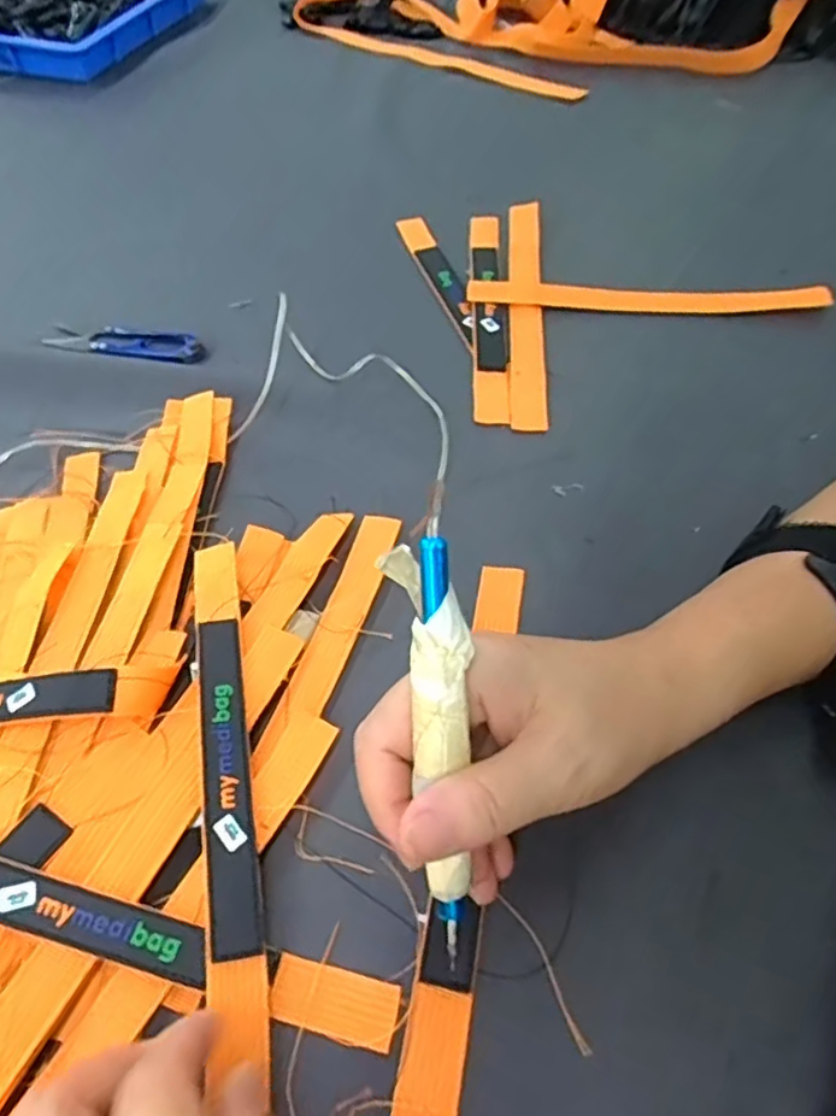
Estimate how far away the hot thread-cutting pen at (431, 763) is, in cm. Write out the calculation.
Edges: (394, 548), (454, 960)
Physical size across the view ≈ 13.2 cm
Size in the image = √((454 − 394)² + (960 − 548)²) = 416 px
Focal length ≈ 710 px
Distance from the camera = focal length × physical size / size in the image = 710 × 13.2 / 416 = 22.5 cm
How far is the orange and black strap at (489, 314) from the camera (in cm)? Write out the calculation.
Edges: (486, 214), (491, 426)
Physical size across the view ≈ 14.2 cm
Size in the image = √((491 − 486)² + (426 − 214)²) = 212 px
Distance from the camera = focal length × physical size / size in the image = 710 × 14.2 / 212 = 47.6 cm
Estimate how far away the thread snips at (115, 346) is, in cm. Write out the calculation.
Edges: (42, 340), (207, 351)
Physical size across the view ≈ 11.2 cm
Size in the image = √((207 − 42)² + (351 − 340)²) = 165 px
Distance from the camera = focal length × physical size / size in the image = 710 × 11.2 / 165 = 48.2 cm
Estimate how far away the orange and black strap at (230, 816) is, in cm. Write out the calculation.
Edges: (223, 544), (240, 1067)
Physical size across the view ≈ 21.5 cm
Size in the image = √((240 − 223)² + (1067 − 544)²) = 523 px
Distance from the camera = focal length × physical size / size in the image = 710 × 21.5 / 523 = 29.2 cm
